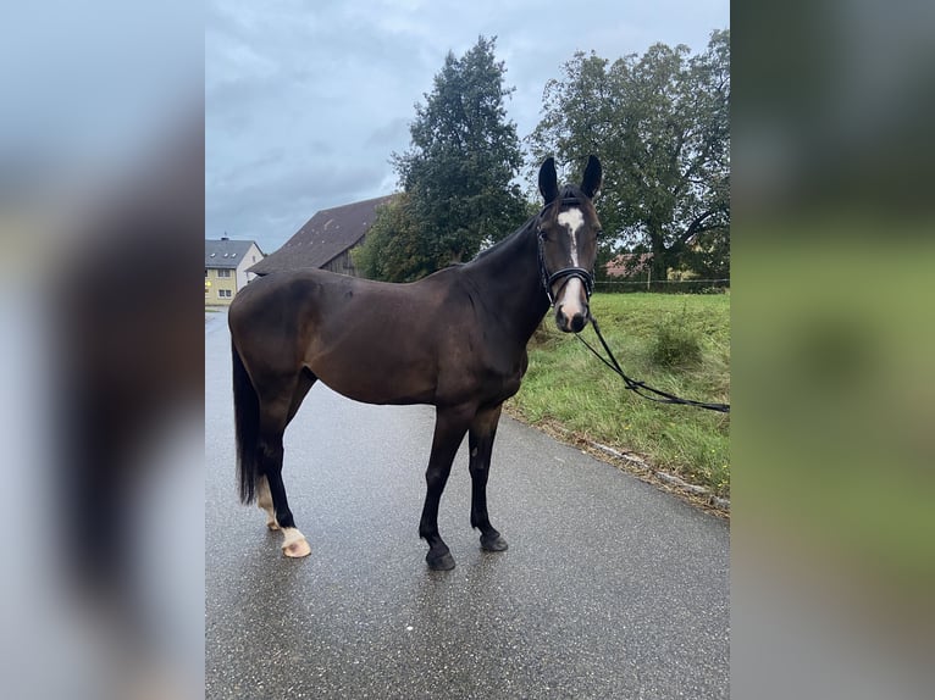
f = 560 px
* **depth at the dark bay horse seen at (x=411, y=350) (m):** 3.00
